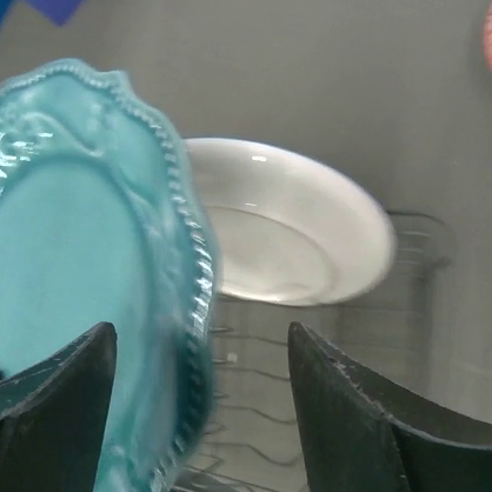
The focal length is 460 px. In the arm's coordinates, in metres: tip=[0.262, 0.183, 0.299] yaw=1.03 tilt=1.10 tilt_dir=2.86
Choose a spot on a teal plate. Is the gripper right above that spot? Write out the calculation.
Teal plate: at (65, 223)
Where the gripper would land: (201, 331)
Error right in the image ≈ -0.071 m
Error up in the image ≈ 0.047 m
Image right, in the arm's axes = (cos(yaw), sin(yaw)) = (cos(1.03), sin(1.03)) = (0.515, 0.857)
Image up, in the arm's axes = (-sin(yaw), cos(yaw)) = (-0.857, 0.515)
Move = error right × image right + error up × image up = -0.071 × (0.515, 0.857) + 0.047 × (-0.857, 0.515) = (-0.077, -0.037) m
Target = tip + move = (0.262, 0.183) + (-0.077, -0.037) = (0.185, 0.146) m
Length of the move = √((-0.077)² + (-0.037)²) = 0.085 m
Lined up (within 0.02 m)? 0.085 ≥ 0.02, so no
